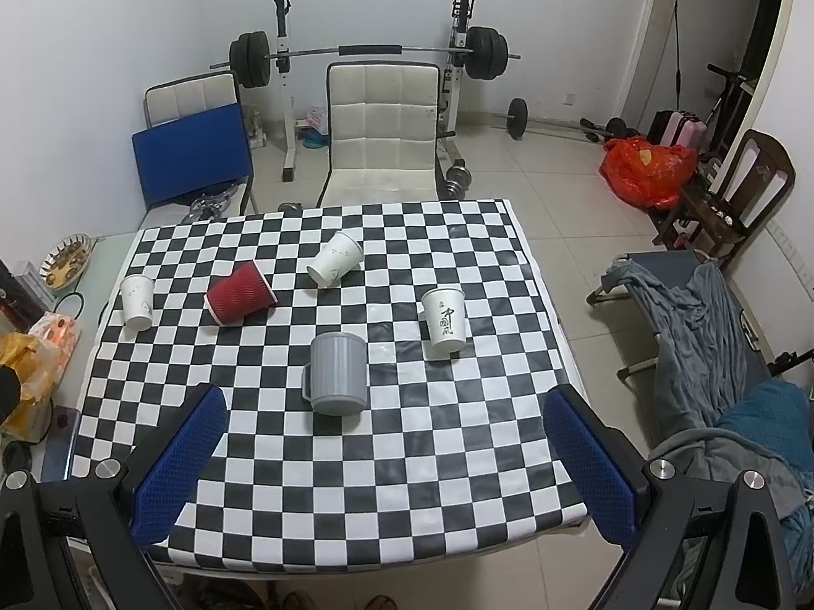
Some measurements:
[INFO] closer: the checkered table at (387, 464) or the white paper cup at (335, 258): The checkered table.
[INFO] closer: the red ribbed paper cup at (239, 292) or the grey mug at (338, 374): The grey mug.
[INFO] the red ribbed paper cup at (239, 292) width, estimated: 7.6 centimetres.
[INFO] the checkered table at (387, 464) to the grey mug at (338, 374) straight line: 14.6 centimetres.
